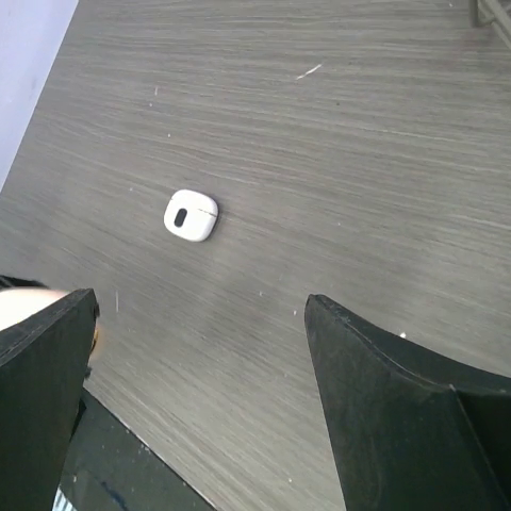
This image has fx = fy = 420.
**Left or right: where is the white rounded case at column 191, row 215 relative to the jaws? Return JSON.**
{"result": "left"}

**would 110 millimeters of forward travel leave the gripper short of the white rounded case at column 191, row 215
Return JSON.**
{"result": true}

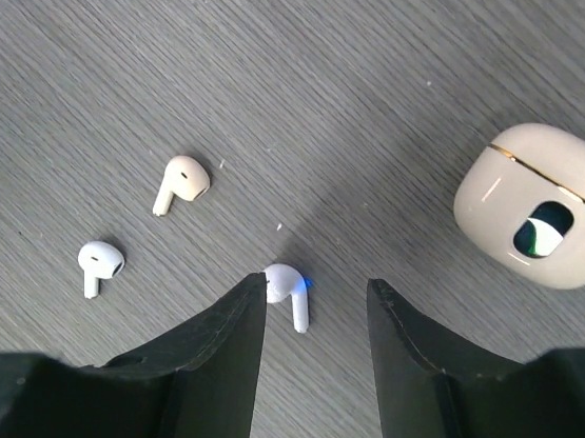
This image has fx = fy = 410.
**Left or right: where is the peach earbud at column 179, row 182 relative to the jaws? Return JSON.**
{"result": "left"}

**would 70 millimeters of forward travel leave the gripper short of the peach earbud at column 179, row 182
Return JSON.**
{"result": false}

